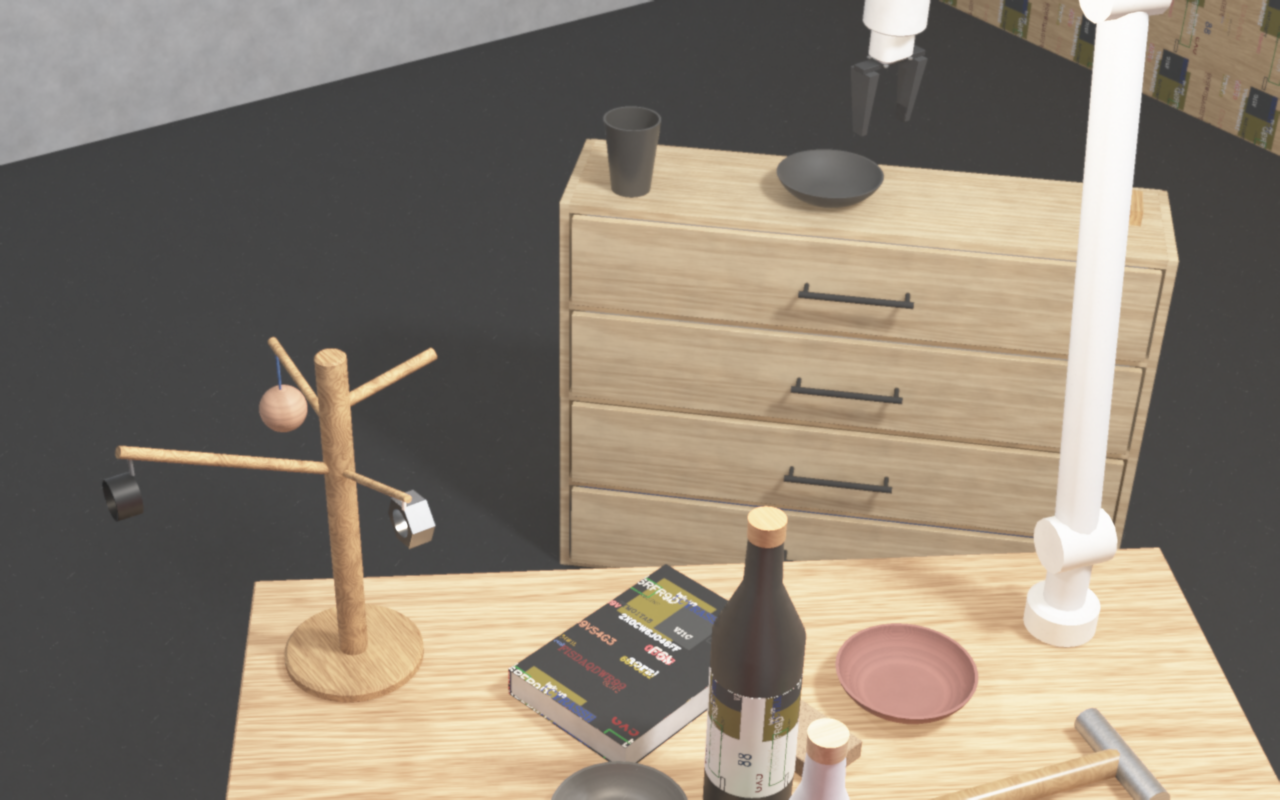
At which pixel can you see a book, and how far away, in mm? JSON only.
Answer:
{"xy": [627, 668], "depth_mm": 1699}

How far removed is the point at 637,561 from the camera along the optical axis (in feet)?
10.14

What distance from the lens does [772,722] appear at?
1511 millimetres

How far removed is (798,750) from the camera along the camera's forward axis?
64.17 inches

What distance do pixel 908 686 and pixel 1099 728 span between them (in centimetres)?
17.6

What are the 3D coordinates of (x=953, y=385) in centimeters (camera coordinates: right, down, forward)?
(46.9, -2.2, 281.0)

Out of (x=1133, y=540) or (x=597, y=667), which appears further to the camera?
(x=1133, y=540)

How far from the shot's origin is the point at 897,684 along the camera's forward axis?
5.668ft

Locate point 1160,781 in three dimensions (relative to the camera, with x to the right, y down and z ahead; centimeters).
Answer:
(45.4, 33.3, 163.7)

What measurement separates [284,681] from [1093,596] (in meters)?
0.77

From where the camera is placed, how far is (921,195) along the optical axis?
2.81 m

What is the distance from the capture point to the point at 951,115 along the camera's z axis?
464.5cm

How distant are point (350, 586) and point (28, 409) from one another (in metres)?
2.00

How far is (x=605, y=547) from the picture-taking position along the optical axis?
3085 mm

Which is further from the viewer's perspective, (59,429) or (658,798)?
(59,429)

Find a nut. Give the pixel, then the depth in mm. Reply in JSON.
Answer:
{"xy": [411, 520], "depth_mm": 1527}

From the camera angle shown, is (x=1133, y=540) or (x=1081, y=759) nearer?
(x=1081, y=759)

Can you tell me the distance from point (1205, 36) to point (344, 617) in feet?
11.39

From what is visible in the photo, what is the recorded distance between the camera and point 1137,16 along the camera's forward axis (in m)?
1.51
